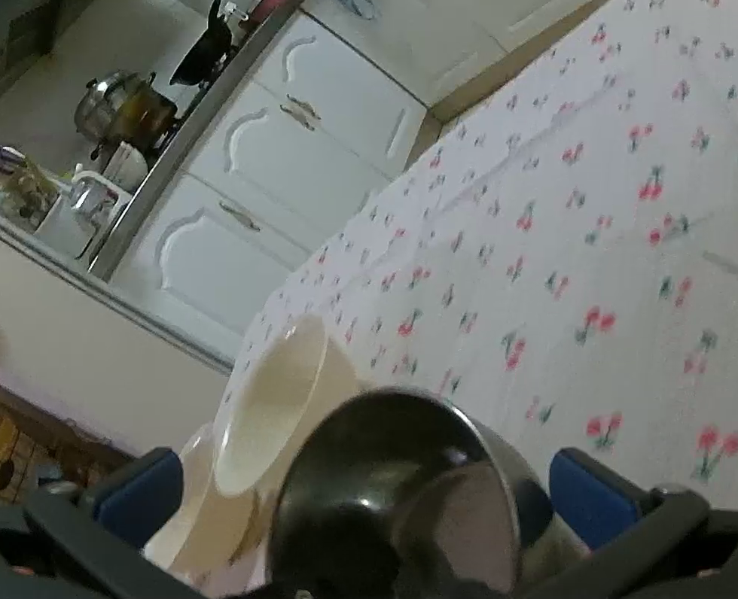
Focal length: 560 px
| the cream bowls near <281, 398> distance from lens | 32cm |
| point <340, 214> distance from lens | 154cm |
| point <636, 415> distance from lens | 15cm |
| point <678, 54> distance from lens | 21cm |
